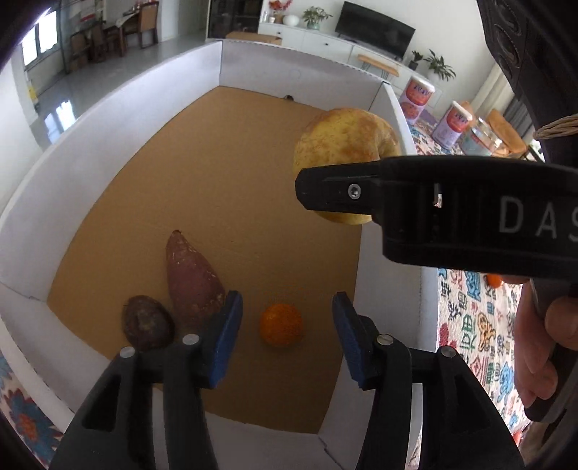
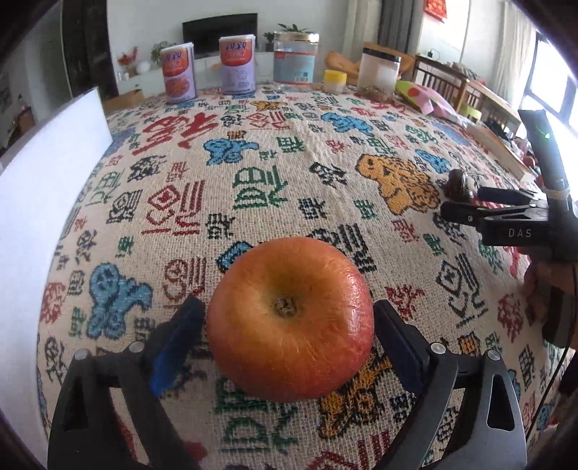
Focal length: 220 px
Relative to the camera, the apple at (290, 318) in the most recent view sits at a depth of eight centimetres.
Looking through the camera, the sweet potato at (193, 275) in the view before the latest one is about fourteen centimetres away.
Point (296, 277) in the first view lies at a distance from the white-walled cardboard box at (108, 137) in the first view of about twenty-four centimetres.
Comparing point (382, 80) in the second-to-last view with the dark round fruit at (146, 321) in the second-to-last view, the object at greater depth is point (382, 80) in the second-to-last view.
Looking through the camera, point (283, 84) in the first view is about thirty-two centimetres away.
